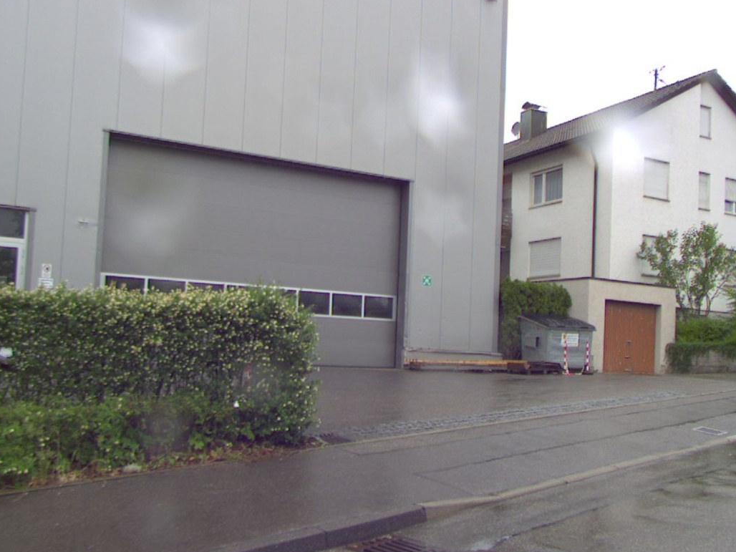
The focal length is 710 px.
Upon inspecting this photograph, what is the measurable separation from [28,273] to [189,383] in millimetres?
9561

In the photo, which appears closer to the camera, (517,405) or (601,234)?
(517,405)

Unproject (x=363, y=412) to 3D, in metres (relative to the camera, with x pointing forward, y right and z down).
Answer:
(9.70, -0.07, 1.79)

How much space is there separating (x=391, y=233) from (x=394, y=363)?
3433mm

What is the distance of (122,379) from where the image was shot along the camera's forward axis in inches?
257

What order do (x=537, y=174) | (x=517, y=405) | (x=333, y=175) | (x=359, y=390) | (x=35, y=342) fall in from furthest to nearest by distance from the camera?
(x=537, y=174), (x=333, y=175), (x=359, y=390), (x=517, y=405), (x=35, y=342)

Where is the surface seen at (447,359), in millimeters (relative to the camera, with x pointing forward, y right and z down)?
(18445, 2034, 2088)

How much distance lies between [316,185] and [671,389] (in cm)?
962

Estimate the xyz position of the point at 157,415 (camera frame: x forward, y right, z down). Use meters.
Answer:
(6.42, -1.94, 1.24)

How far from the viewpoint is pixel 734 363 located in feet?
70.7

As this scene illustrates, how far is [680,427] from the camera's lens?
32.3 ft

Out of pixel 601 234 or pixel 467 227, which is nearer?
pixel 467 227

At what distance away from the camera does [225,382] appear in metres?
7.04

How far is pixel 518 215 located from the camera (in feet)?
98.1

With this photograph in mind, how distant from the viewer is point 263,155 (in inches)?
694

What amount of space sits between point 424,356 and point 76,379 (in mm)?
13222

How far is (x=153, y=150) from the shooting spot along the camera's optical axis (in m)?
16.7

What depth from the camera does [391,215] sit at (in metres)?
19.7

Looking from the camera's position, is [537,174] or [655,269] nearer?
[655,269]

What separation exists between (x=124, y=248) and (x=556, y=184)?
59.9 ft

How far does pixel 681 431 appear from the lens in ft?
31.6

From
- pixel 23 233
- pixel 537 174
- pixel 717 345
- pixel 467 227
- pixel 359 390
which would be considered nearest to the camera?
pixel 359 390

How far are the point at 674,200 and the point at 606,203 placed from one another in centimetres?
299
